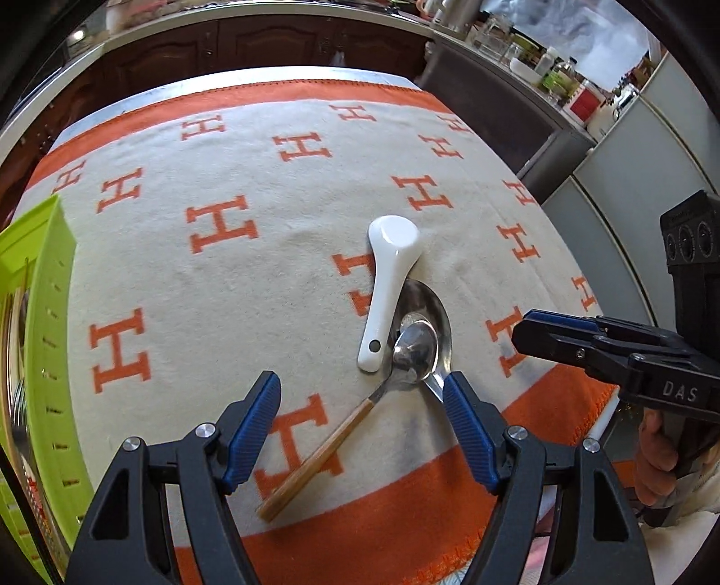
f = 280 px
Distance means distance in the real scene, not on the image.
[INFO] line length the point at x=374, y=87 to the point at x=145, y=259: 15.6 inches
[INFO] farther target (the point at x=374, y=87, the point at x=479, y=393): The point at x=374, y=87
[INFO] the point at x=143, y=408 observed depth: 4.3 inches
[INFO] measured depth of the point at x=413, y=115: 12.3 inches
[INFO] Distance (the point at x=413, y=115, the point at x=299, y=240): 11.1 inches
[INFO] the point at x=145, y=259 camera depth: 5.6 inches
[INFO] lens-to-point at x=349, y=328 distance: 6.3 inches
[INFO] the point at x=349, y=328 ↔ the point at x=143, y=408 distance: 5.1 inches
